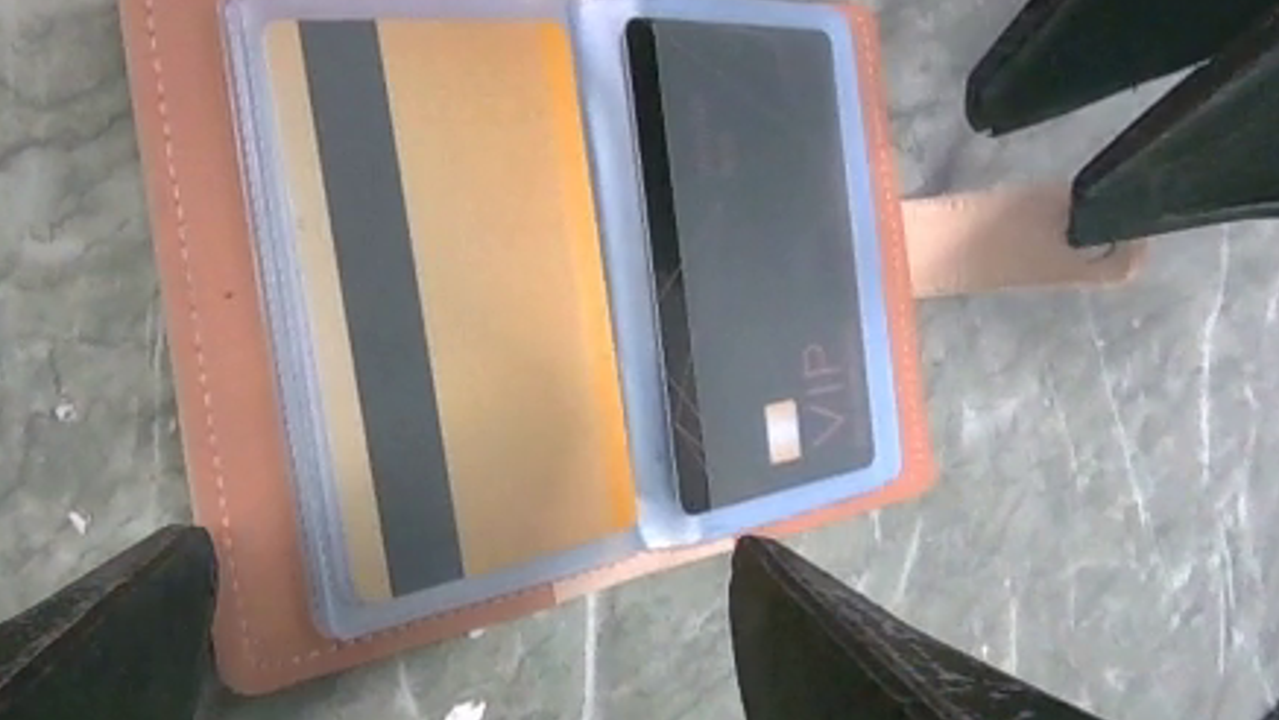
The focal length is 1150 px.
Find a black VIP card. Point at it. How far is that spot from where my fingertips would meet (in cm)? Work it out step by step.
Where the fingertips would meet: at (490, 562), depth ≈ 14.9 cm
Black VIP card: at (733, 100), depth ≈ 20.7 cm
Forward = object depth − fingertip depth = 20.7 − 14.9 = 5.8 cm
Right of the fingertips ≈ 4.4 cm
Down from the fingertips ≈ -7.6 cm
Straight-line distance = √(forward² + right² + down²) = √(5.8² + 4.4² + (-7.6)²) = 10.5 cm
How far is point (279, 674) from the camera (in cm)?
16.8
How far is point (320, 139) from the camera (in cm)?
16.8
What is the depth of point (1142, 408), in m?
0.30
